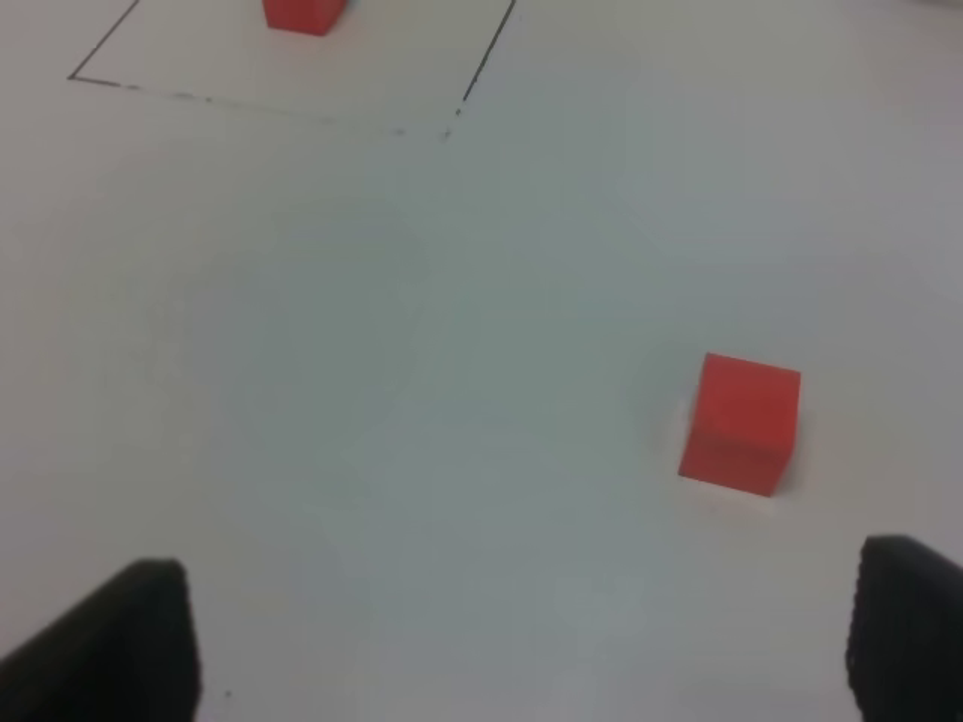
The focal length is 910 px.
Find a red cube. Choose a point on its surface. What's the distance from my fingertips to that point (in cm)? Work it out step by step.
Where the fingertips would meet: at (503, 590), depth ≈ 12.0 cm
Red cube: at (741, 442), depth ≈ 37.4 cm
Forward = object depth - fingertip depth = 37.4 - 12.0 = 25.4 cm
Right of the fingertips ≈ 10.2 cm
Down from the fingertips ≈ 0.3 cm
Total distance = sqrt(forward^2 + right^2 + down^2) = sqrt(25.4^2 + 10.2^2 + 0.3^2) = 27.4 cm
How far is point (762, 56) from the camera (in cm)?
59.7
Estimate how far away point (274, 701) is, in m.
0.344
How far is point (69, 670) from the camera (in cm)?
8.9
